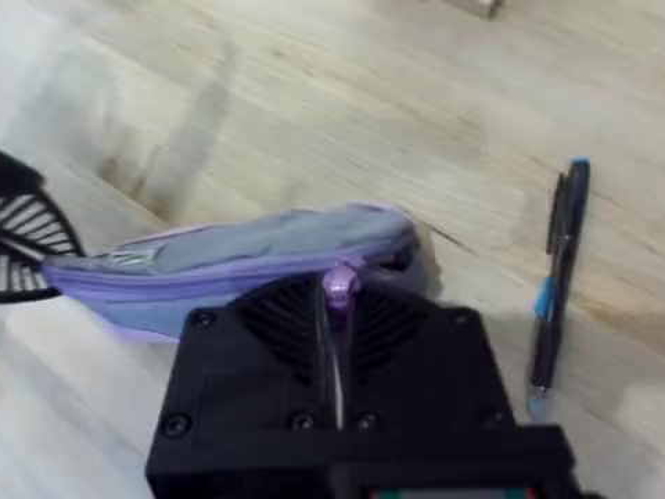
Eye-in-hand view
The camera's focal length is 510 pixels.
the point at (x=644, y=293) depth estimate	27.4 cm
Euclidean distance the point at (x=42, y=239) to the point at (x=644, y=293)	34.1 cm
depth at the point at (x=335, y=25)	35.3 cm
range to the point at (x=42, y=239)	29.6 cm
the point at (x=114, y=85) observed depth	40.1 cm
the point at (x=275, y=160) vs the point at (x=618, y=402) closest	the point at (x=618, y=402)
